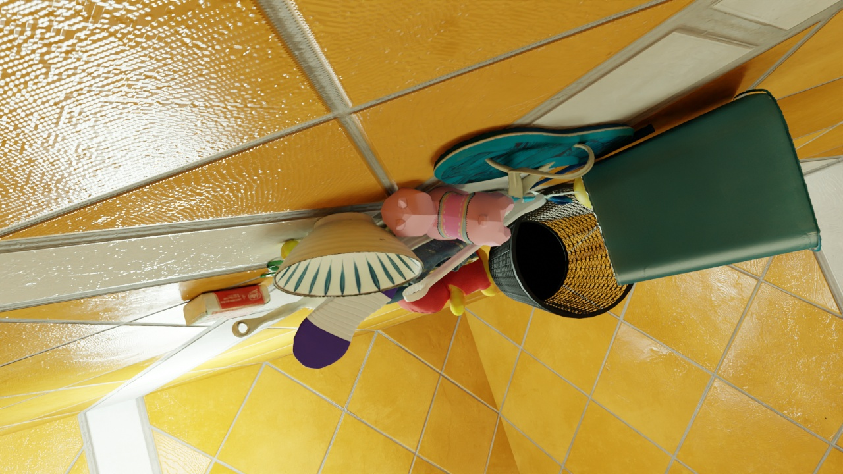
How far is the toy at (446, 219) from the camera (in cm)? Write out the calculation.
Edge pixels: (381, 207), (504, 220)
Physical span across the view ≈ 14.7 cm
Span in the image = √((504 − 381)² + (220 − 207)²) = 124 px
Focal length ≈ 600 px
Depth = focal length × physical span ÷ span in the image = 600 × 14.7 ÷ 124 = 71.1 cm
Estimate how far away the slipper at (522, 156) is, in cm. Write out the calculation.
Edge pixels: (433, 166), (632, 139)
Physical span across the view ≈ 23.0 cm
Span in the image = √((632 − 433)² + (166 − 139)²) = 201 px
Depth = focal length × physical span ÷ span in the image = 600 × 23.0 ÷ 201 = 68.7 cm
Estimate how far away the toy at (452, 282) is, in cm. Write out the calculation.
Edge pixels: (403, 308), (486, 253)
Physical span across the view ≈ 20.9 cm
Span in the image = √((486 − 403)² + (308 − 253)²) = 100 px
Depth = focal length × physical span ÷ span in the image = 600 × 20.9 ÷ 100 = 125.4 cm
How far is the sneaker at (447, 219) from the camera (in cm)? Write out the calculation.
Edge pixels: (382, 216), (509, 230)
Physical span across the view ≈ 17.9 cm
Span in the image = √((509 − 382)² + (230 − 216)²) = 128 px
Depth = focal length × physical span ÷ span in the image = 600 × 17.9 ÷ 128 = 83.9 cm
